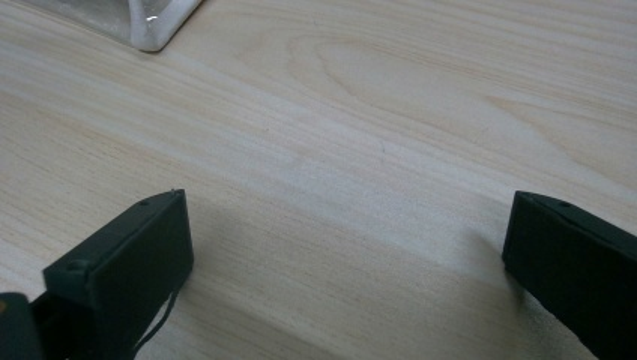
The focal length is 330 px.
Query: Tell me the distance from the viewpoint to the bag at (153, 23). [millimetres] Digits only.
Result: 137
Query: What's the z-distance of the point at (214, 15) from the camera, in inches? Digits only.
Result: 5.8
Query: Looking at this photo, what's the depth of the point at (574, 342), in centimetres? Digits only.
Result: 8.7
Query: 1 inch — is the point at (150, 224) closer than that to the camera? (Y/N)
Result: N
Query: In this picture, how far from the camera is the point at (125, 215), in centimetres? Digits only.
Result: 6.9
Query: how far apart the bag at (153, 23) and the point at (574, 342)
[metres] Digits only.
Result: 0.184
